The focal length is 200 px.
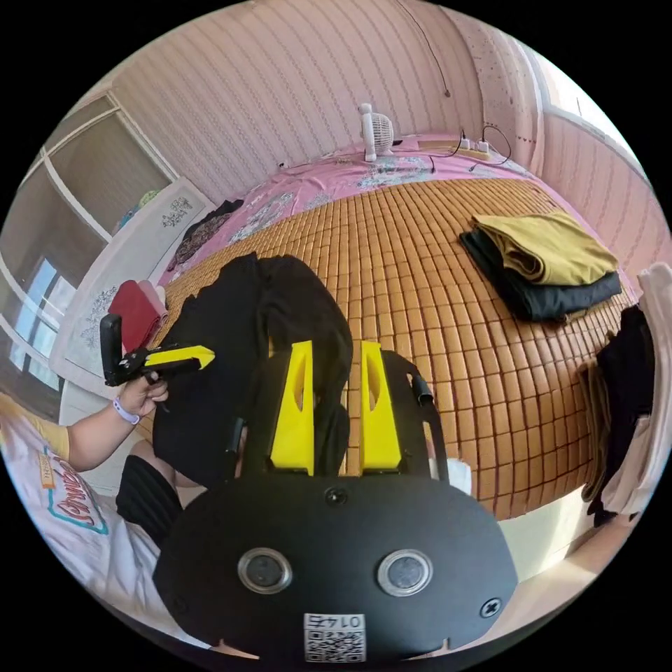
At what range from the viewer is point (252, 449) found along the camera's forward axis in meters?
0.060

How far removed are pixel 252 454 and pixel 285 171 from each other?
1.638 m

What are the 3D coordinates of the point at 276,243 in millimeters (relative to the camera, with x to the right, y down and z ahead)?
(-177, -290, 512)

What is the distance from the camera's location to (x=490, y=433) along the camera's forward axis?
6.68 inches

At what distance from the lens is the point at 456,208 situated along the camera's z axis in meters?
0.345

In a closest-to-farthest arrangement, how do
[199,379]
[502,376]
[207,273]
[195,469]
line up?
[502,376] → [195,469] → [199,379] → [207,273]

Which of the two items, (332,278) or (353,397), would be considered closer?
(353,397)

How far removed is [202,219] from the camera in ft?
3.435

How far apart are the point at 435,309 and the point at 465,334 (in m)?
0.056

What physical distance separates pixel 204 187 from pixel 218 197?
170mm

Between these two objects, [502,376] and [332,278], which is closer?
[502,376]

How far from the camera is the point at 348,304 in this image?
319mm

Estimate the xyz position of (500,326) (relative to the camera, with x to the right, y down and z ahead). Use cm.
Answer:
(22.2, -2.3, 21.3)

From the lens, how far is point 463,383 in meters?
0.206

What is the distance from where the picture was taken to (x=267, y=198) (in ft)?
2.732

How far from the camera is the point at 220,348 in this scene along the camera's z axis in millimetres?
379

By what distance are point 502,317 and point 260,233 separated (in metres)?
0.734

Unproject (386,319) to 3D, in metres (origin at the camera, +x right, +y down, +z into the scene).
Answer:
(0.071, -0.035, 0.280)

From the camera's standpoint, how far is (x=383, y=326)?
0.276 metres

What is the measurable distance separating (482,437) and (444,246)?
0.317 m

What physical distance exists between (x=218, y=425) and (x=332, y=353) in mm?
250

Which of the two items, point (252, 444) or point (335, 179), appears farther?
point (335, 179)

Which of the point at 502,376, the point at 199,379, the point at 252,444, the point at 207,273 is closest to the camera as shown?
the point at 252,444
